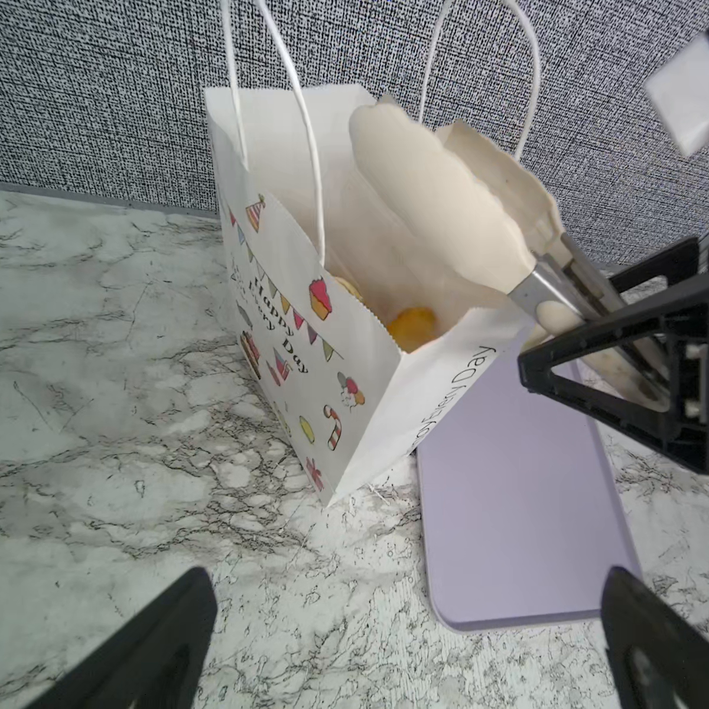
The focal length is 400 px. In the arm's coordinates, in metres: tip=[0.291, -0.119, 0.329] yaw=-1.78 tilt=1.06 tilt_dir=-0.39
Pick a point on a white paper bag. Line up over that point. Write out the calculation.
White paper bag: pixel (359, 380)
Where the gripper would land: (292, 624)
Offset right in the image ≈ 0.007 m
Offset up in the image ≈ 0.109 m
Image right, in the arm's axes = (cos(yaw), sin(yaw)) = (cos(-1.78), sin(-1.78)) = (-0.208, -0.978)
Image up, in the arm's axes = (-sin(yaw), cos(yaw)) = (0.978, -0.208)
Move = offset right × image right + offset up × image up = 0.007 × (-0.208, -0.978) + 0.109 × (0.978, -0.208) = (0.105, -0.030) m
Goal = tip + move = (0.291, -0.119) + (0.105, -0.030) = (0.396, -0.149) m
Length of the move = √(0.105² + (-0.030)²) = 0.109 m
Lined up already (within 0.02 m)? 0.109 ≥ 0.02, so no
